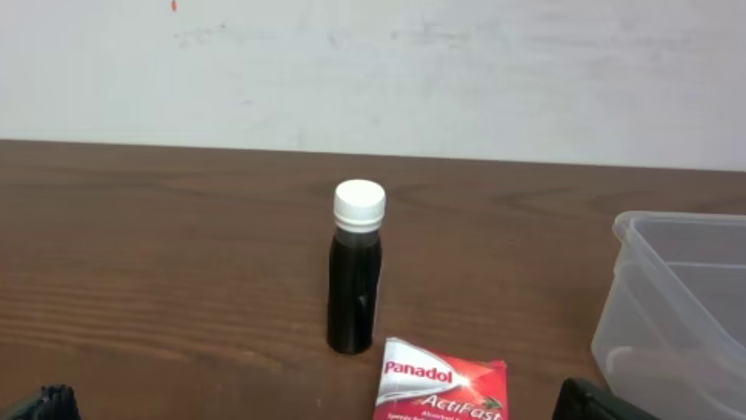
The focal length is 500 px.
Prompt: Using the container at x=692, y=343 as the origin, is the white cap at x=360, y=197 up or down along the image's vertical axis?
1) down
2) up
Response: 2) up

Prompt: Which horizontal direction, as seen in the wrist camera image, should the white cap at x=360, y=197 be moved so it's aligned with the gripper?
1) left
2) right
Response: 1) left

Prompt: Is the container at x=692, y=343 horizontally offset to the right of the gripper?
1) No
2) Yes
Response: 2) Yes

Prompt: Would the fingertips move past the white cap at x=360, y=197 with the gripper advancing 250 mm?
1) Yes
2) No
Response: 1) Yes

